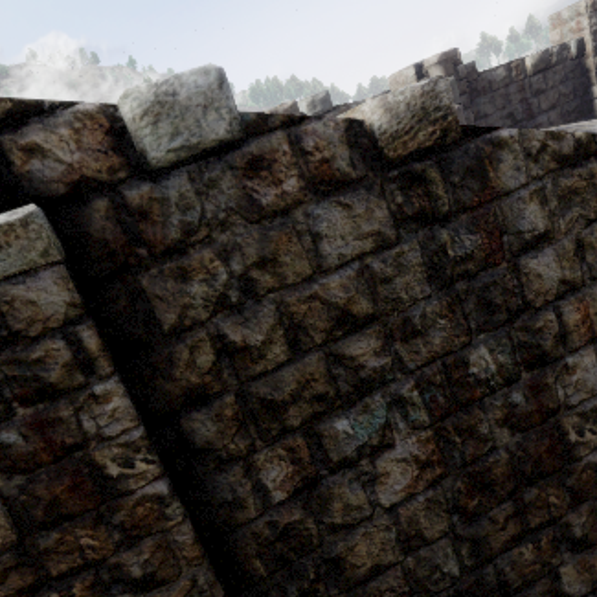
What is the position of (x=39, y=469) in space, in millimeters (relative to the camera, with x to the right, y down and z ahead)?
(-1402, 936, 3161)

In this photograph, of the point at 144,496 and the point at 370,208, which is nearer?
the point at 144,496

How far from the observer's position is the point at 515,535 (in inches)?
189

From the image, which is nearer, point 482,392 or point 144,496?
point 144,496

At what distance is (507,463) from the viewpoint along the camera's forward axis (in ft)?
15.4

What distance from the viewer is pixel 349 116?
415 centimetres

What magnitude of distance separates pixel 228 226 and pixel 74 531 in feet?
6.60

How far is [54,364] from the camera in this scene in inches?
123

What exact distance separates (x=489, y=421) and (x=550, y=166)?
201cm

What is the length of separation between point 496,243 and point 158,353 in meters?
2.58

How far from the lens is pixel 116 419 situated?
3.26 meters

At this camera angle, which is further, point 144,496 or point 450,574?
point 450,574

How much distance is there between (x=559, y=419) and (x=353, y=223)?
250cm

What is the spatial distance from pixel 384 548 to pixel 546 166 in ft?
10.4

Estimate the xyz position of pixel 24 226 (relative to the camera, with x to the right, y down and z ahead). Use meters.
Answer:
(-1.35, -0.34, 3.02)

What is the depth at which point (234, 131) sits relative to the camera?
12.0 ft

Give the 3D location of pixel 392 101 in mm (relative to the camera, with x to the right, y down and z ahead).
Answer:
(615, -1254, 3942)

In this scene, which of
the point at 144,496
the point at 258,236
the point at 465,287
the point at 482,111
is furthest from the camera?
the point at 482,111

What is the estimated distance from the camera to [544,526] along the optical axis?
193 inches

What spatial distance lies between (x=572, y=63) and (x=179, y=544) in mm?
16081

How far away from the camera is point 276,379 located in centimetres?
396

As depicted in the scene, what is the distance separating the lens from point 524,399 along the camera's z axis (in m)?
4.66

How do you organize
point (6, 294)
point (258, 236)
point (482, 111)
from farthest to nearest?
point (482, 111) > point (258, 236) > point (6, 294)
